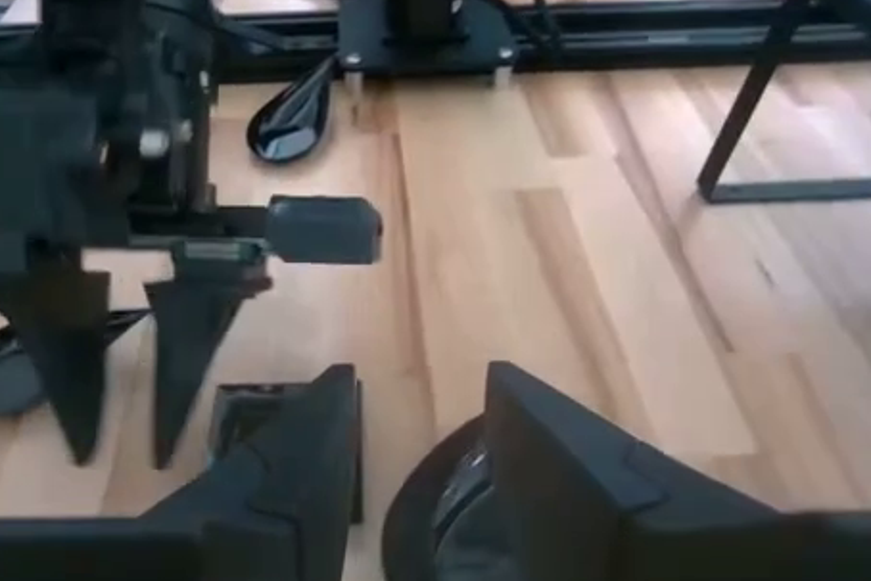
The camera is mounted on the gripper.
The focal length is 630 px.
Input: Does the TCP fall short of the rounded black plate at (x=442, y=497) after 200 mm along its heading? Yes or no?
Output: no
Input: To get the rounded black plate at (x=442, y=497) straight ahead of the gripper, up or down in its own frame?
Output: To aim directly at the rounded black plate at (x=442, y=497), the end effector must shift, in its own frame, down.
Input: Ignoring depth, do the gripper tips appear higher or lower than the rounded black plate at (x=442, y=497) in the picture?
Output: In the picture, the gripper tips appear higher than the rounded black plate at (x=442, y=497).
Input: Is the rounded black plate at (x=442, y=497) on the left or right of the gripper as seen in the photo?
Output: With the gripper as reference, the rounded black plate at (x=442, y=497) sits to the right.
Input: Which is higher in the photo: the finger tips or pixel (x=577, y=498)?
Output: The finger tips are higher in the photo.
